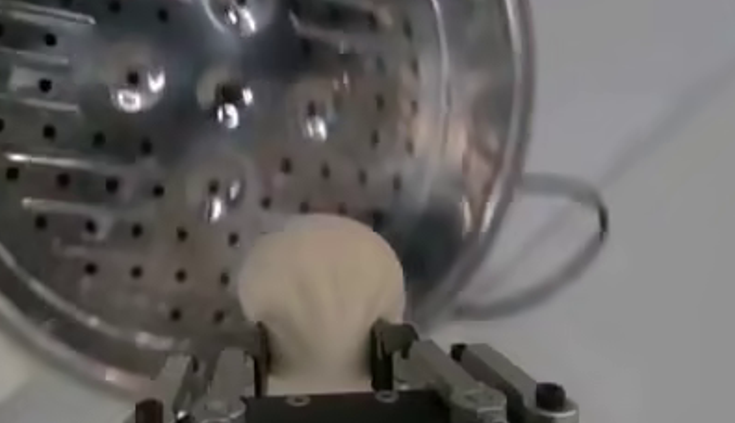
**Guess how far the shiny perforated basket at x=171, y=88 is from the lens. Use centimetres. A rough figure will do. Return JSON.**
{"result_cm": 32}

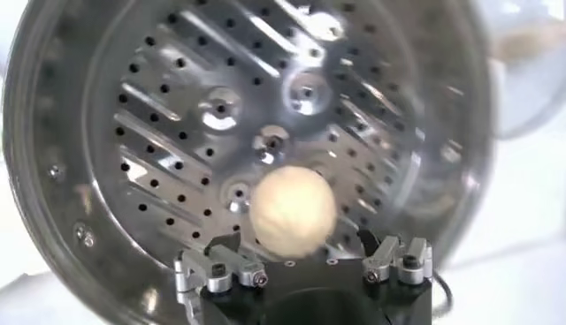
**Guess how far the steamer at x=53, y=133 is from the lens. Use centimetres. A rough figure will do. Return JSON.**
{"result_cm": 17}

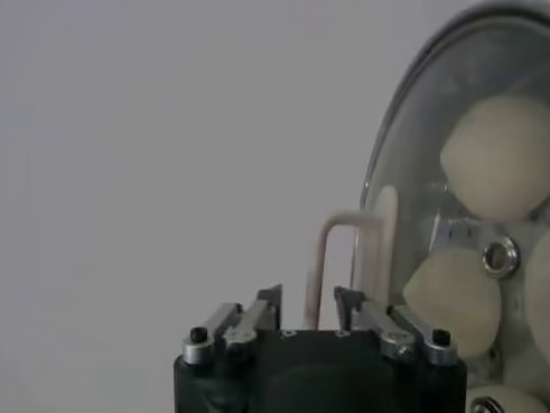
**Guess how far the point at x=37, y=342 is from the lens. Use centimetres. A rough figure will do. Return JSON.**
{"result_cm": 50}

